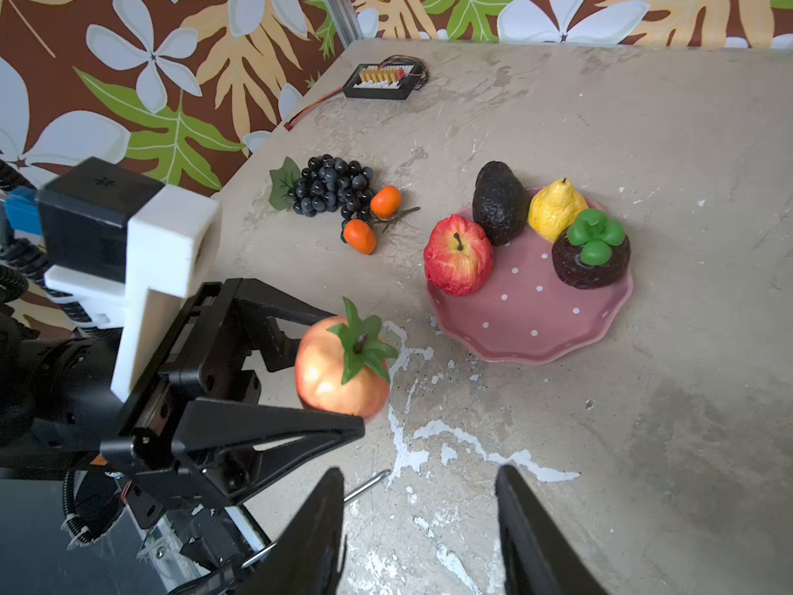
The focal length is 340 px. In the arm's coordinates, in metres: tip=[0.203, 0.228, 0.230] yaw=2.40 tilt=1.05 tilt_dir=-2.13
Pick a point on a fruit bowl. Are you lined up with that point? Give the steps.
Fruit bowl: pixel (534, 319)
Where the gripper would land, going straight down: (497, 505)
Gap right in the image ≈ 0.056 m
Gap up in the image ≈ 0.143 m
Image right, in the arm's axes = (cos(yaw), sin(yaw)) = (cos(2.40), sin(2.40)) = (-0.737, 0.675)
Image up, in the arm's axes = (-sin(yaw), cos(yaw)) = (-0.675, -0.737)
Move = gap right × image right + gap up × image up = 0.056 × (-0.737, 0.675) + 0.143 × (-0.675, -0.737) = (-0.138, -0.068) m
Goal = tip + move = (0.203, 0.228) + (-0.138, -0.068) = (0.065, 0.160) m
Length of the move = √((-0.138)² + (-0.068)²) = 0.154 m
Lined up (within 0.02 m)? 0.154 ≥ 0.02, so no
